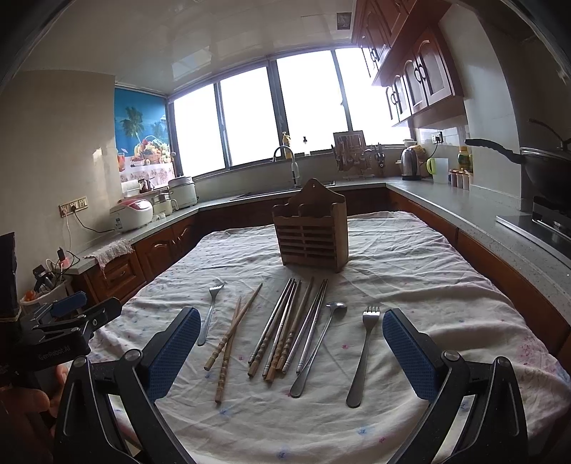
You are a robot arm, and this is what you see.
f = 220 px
the slatted wooden utensil holder located at column 310, row 224_width - 14.7 cm
dist the slatted wooden utensil holder located at column 310, row 224 to the wooden chopstick located at column 306, row 295 - 13.6 cm
